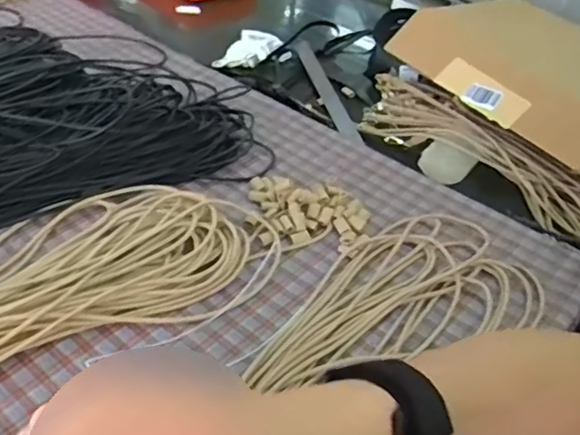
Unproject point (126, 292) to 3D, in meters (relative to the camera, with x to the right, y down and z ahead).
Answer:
(-0.146, 0.067, 0.549)

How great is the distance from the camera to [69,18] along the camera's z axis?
1054 mm

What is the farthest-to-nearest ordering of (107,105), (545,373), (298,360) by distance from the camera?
(107,105), (298,360), (545,373)

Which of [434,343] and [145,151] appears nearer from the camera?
[434,343]

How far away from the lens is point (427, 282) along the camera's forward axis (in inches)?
23.18

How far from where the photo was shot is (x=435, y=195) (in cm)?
71.4

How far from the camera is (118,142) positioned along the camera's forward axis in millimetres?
666

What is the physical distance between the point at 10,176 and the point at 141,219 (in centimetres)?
14.1

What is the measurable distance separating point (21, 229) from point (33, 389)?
0.197 metres

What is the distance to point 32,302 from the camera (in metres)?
0.531

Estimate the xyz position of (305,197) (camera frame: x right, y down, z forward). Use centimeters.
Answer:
(1.8, -2.3, 67.3)

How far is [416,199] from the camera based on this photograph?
71.0 centimetres

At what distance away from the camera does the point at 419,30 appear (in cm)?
102.9

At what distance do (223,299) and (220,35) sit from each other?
2.899 feet

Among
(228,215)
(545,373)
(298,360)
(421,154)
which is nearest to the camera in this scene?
(545,373)

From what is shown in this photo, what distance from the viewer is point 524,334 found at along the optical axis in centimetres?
34.8

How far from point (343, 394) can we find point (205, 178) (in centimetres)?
46.9

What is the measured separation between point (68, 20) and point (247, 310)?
0.727 metres

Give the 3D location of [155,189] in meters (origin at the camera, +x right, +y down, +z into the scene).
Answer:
(-0.149, -0.031, 0.679)

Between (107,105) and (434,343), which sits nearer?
(434,343)

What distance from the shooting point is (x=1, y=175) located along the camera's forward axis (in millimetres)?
629

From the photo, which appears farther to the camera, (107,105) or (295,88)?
(295,88)

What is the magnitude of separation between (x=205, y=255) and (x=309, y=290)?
107 mm
